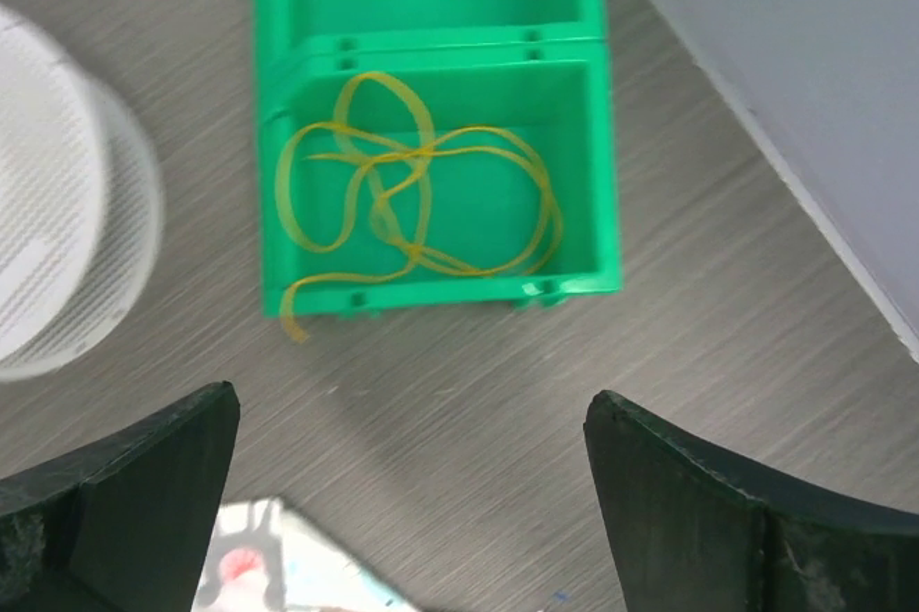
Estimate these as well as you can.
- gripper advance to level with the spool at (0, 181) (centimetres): 16.6
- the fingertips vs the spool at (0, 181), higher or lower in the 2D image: lower
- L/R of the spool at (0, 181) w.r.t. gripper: left
